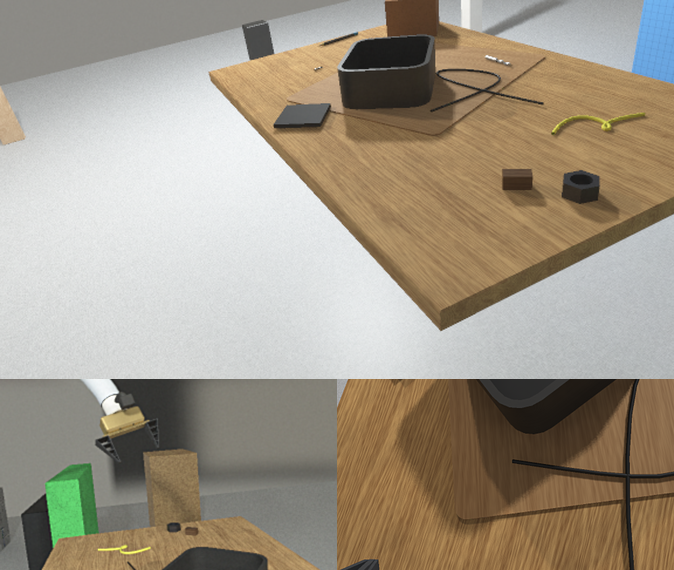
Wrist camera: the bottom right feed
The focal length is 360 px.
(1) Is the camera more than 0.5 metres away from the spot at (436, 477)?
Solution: No.
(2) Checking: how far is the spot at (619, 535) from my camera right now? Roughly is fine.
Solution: Approximately 35 centimetres.
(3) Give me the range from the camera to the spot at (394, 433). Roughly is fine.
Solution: Approximately 44 centimetres.
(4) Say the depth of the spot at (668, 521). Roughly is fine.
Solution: Approximately 34 centimetres.
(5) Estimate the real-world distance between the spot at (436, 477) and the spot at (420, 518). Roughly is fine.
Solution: Approximately 5 centimetres.
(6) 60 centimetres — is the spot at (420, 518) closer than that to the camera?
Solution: Yes.
